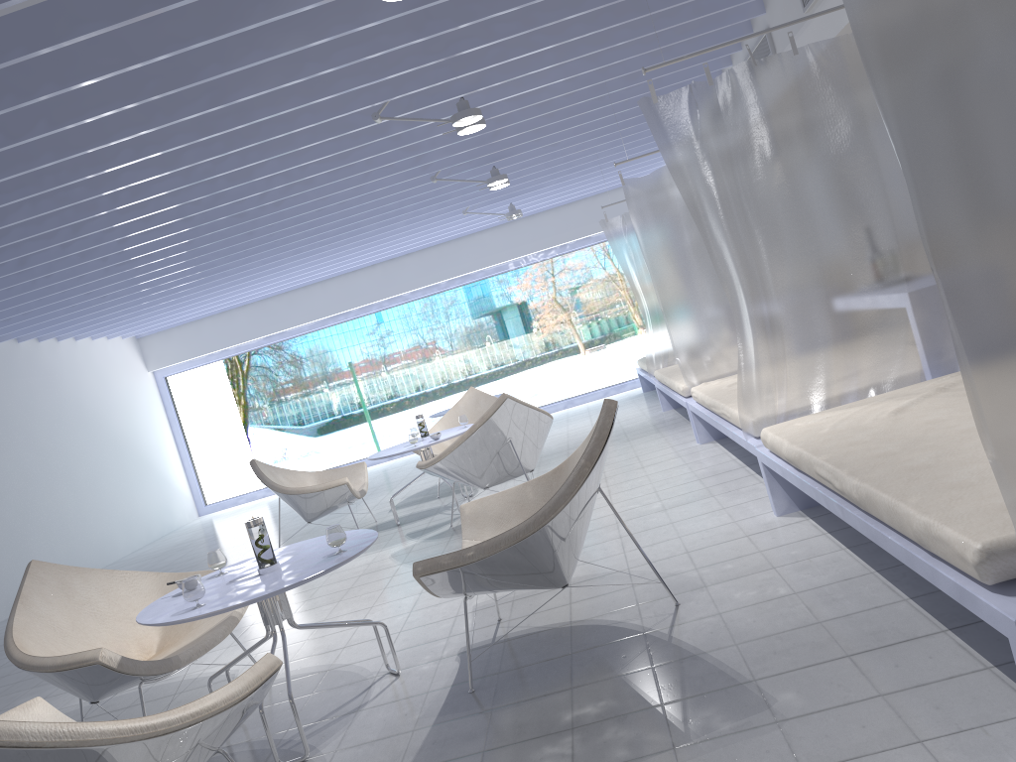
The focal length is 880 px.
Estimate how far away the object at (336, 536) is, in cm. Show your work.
Endpoints: (338, 524), (338, 552)
Physical size ≈ 9.3 cm
Size in pixels = 552 - 524 = 28 px
Distance = focal length · physical size / size in pixels = 880 · 9.3 / 28 = 292.3 cm
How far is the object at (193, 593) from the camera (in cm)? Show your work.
Endpoints: (188, 577), (199, 606)
Physical size ≈ 9.7 cm
Size in pixels = √((199 - 188)² + (606 - 577)²) = 31 px
Distance = focal length · physical size / size in pixels = 880 · 9.7 / 31 = 275.4 cm
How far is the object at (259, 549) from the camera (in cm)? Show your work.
Endpoints: (250, 519), (265, 573)
Physical size ≈ 19.0 cm
Size in pixels = √((265 - 250)² + (573 - 519)²) = 56 px
Distance = focal length · physical size / size in pixels = 880 · 19.0 / 56 = 298.6 cm
